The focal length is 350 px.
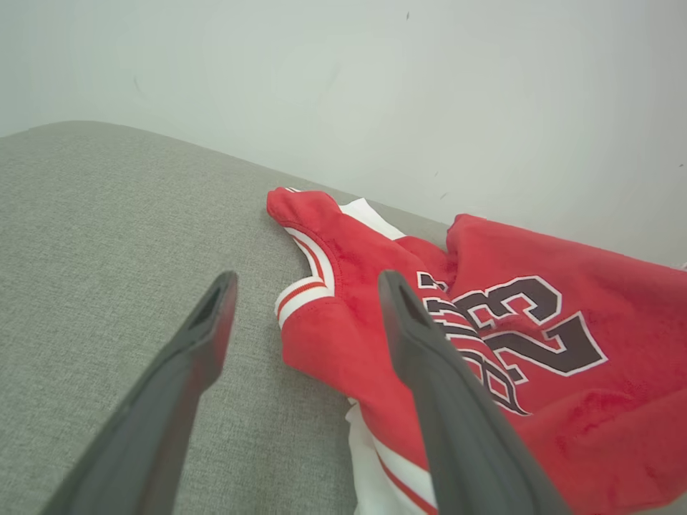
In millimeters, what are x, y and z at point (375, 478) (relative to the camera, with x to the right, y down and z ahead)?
(15, 101, 152)

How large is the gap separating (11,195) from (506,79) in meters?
0.684

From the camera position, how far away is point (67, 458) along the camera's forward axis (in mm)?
133

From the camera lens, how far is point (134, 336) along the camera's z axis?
0.186m

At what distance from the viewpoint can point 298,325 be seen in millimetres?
180

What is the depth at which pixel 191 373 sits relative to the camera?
0.234 ft

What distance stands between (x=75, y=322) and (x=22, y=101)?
64.9 cm

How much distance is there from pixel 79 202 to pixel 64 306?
0.382 ft

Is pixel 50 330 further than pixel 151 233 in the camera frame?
No

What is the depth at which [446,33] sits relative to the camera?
0.561 m

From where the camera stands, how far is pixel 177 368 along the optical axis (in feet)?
0.228

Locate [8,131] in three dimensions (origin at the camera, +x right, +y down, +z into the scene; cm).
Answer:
(-63.0, -24.1, 56.7)

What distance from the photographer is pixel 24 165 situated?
0.281 m

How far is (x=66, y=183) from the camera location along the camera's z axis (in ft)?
0.901

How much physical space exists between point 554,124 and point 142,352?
0.718 m

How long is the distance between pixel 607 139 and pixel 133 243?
0.773 metres

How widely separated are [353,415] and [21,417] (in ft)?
0.544

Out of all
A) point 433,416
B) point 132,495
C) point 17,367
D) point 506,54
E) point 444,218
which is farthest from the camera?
point 444,218

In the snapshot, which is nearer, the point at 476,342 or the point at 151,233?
the point at 476,342

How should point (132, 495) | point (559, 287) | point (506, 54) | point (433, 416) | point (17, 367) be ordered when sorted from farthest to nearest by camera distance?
point (506, 54) → point (559, 287) → point (17, 367) → point (433, 416) → point (132, 495)

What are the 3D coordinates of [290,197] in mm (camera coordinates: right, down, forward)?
(-46, -54, 304)

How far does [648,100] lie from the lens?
0.620 meters

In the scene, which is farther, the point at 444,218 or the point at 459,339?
the point at 444,218
